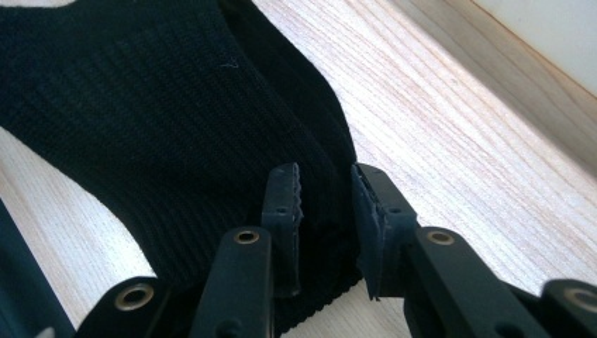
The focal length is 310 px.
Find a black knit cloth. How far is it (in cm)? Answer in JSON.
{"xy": [165, 97], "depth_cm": 9.0}
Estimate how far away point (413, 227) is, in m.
0.071
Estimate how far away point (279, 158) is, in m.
0.101
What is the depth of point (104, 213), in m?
0.137
